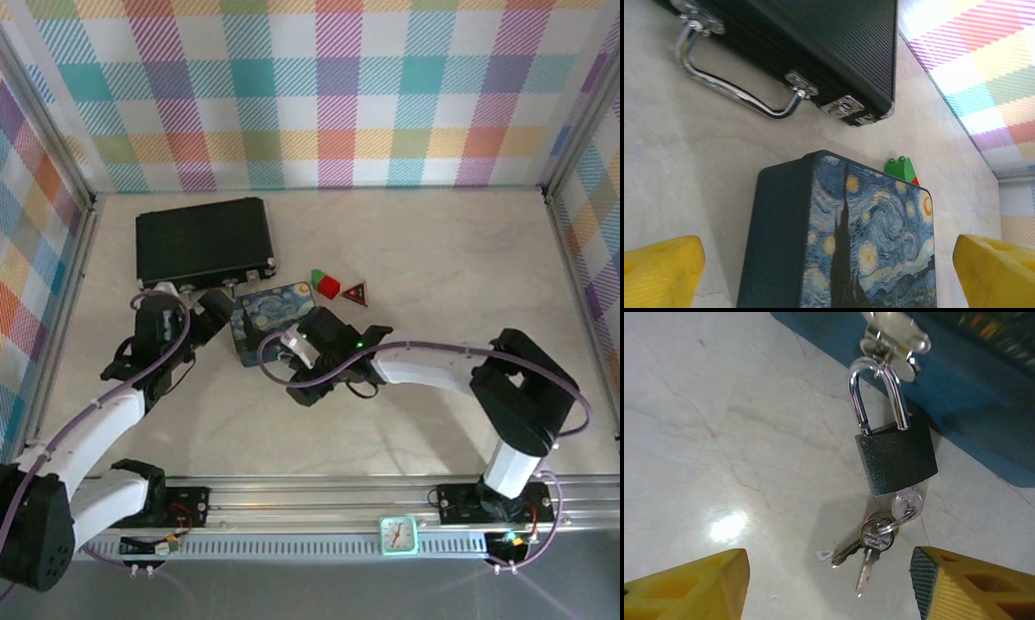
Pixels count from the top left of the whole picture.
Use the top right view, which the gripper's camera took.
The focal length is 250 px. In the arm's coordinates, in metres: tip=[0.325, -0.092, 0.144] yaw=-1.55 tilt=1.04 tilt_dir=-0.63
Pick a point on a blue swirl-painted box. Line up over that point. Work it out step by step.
Blue swirl-painted box: pixel (874, 237)
Spot straight below the gripper: (699, 243)
Offset right in the picture ≈ 0.099 m
Offset up in the picture ≈ 0.002 m
Picture right, in the arm's axes = (cos(yaw), sin(yaw)) = (cos(-1.55), sin(-1.55)) = (0.021, -1.000)
Picture up, in the arm's axes = (-sin(yaw), cos(yaw)) = (1.000, 0.021)
Move = offset right × picture right + offset up × picture up = 0.099 × (0.021, -1.000) + 0.002 × (1.000, 0.021) = (0.004, -0.099) m
Target = tip + move = (0.325, -0.092) + (0.004, -0.099) = (0.329, -0.191) m
Distance to move = √(0.004² + (-0.099)²) = 0.099 m
Lined up to begin with (within 0.02 m)? 0.099 ≥ 0.02, so no
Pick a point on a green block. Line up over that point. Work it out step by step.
Green block: pixel (900, 168)
Spot straight below the gripper: (699, 243)
Offset right in the picture ≈ 0.233 m
Offset up in the picture ≈ 0.087 m
Picture right, in the arm's axes = (cos(yaw), sin(yaw)) = (cos(-1.55), sin(-1.55)) = (0.021, -1.000)
Picture up, in the arm's axes = (-sin(yaw), cos(yaw)) = (1.000, 0.021)
Move = offset right × picture right + offset up × picture up = 0.233 × (0.021, -1.000) + 0.087 × (1.000, 0.021) = (0.092, -0.231) m
Target = tip + move = (0.325, -0.092) + (0.092, -0.231) = (0.417, -0.323) m
Distance to move = √(0.092² + (-0.231)²) = 0.249 m
Lined up to begin with (within 0.02 m)? 0.249 ≥ 0.02, so no
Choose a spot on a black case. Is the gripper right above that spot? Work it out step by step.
Black case: pixel (817, 39)
Spot straight below the gripper: (699, 243)
Offset right in the picture ≈ 0.042 m
Offset up in the picture ≈ 0.155 m
Picture right, in the arm's axes = (cos(yaw), sin(yaw)) = (cos(-1.55), sin(-1.55)) = (0.021, -1.000)
Picture up, in the arm's axes = (-sin(yaw), cos(yaw)) = (1.000, 0.021)
Move = offset right × picture right + offset up × picture up = 0.042 × (0.021, -1.000) + 0.155 × (1.000, 0.021) = (0.156, -0.039) m
Target = tip + move = (0.325, -0.092) + (0.156, -0.039) = (0.481, -0.131) m
Distance to move = √(0.156² + (-0.039)²) = 0.161 m
Lined up (within 0.02 m)? 0.161 ≥ 0.02, so no
